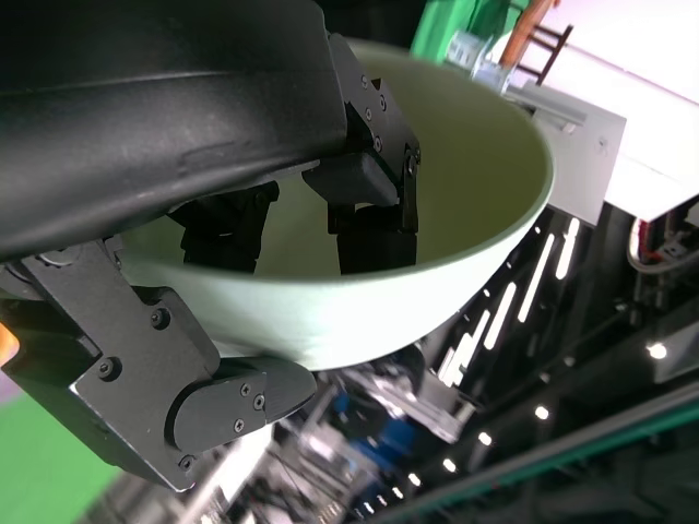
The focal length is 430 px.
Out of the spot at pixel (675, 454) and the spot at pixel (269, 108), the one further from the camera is the spot at pixel (675, 454).
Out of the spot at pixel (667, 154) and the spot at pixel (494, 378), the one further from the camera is the spot at pixel (494, 378).
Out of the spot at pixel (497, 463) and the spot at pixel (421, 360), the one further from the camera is the spot at pixel (497, 463).
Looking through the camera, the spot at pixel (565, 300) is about 5.17 metres away.
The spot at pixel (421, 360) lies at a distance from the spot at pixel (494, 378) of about 4.19 metres.
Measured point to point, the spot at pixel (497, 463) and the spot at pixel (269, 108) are 5.71 metres apart.
